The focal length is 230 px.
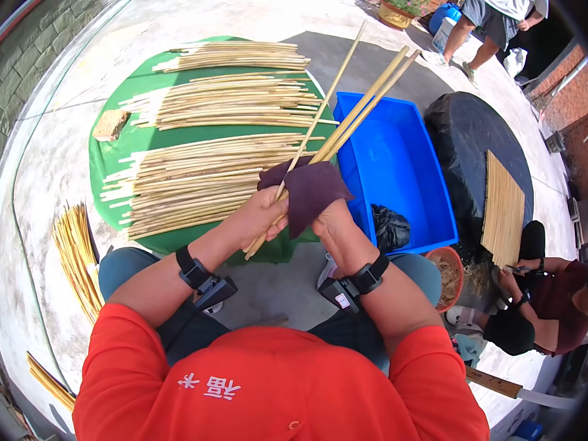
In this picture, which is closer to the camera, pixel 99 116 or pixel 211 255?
pixel 211 255

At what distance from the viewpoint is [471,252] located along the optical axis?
867mm

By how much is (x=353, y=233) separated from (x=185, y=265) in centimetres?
23.9

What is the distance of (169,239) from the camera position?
53.9 cm

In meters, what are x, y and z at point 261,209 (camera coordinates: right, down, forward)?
(-0.046, -0.016, 0.325)

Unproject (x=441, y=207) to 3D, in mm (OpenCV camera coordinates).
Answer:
(584, -50, 757)

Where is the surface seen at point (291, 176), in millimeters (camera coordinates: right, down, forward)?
(-3, -64, 328)

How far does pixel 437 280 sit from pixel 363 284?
170 millimetres

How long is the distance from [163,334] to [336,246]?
1.003 ft

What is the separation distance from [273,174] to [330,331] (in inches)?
11.79

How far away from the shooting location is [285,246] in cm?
71.7

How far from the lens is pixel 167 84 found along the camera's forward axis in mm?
623

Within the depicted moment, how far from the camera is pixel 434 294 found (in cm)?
33.2

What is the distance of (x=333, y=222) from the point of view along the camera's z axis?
1.022ft

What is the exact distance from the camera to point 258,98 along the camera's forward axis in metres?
0.64

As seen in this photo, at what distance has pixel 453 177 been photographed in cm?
73.0

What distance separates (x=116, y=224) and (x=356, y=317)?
25.60 inches

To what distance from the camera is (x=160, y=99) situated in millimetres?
573

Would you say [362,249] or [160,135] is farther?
[160,135]

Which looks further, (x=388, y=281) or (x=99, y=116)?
(x=99, y=116)

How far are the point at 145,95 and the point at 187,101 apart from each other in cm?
20.8
